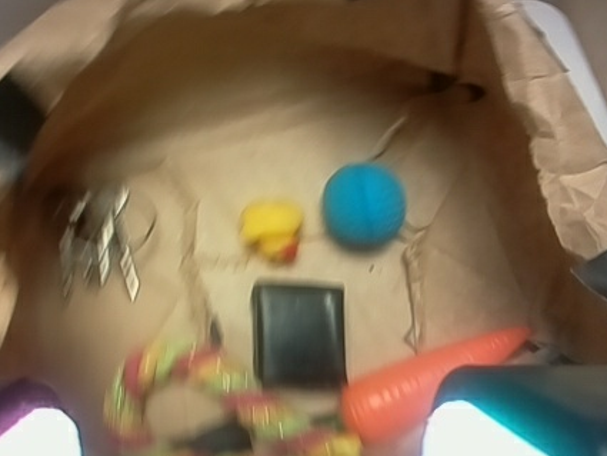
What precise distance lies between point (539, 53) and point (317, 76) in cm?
13.3

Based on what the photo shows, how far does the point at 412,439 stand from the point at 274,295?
0.09m

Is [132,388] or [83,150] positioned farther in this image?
[83,150]

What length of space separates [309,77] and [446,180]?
95 millimetres

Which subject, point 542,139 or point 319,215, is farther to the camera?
point 319,215

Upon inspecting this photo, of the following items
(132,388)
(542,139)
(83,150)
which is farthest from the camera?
(83,150)

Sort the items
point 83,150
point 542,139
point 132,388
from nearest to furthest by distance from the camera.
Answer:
point 542,139
point 132,388
point 83,150

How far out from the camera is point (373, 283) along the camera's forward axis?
254mm

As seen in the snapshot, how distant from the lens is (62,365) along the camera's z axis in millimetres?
232

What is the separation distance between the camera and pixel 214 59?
0.25m

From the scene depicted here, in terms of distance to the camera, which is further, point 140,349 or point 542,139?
point 140,349

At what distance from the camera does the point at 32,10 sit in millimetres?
201

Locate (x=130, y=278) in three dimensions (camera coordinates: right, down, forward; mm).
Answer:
(-93, 27, 246)

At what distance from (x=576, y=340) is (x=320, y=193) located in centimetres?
14.0

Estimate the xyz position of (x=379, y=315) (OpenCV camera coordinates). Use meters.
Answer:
(0.040, 0.045, 0.250)

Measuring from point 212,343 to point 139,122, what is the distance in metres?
0.13

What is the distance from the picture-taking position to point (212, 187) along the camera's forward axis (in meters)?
0.26

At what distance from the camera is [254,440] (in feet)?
0.69

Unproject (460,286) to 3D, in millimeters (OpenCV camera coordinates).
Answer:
(82, 30, 254)

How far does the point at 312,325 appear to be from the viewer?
0.23 metres

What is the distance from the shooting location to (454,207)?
0.26 metres

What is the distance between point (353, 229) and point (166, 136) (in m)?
0.12

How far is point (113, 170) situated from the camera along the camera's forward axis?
0.26 meters
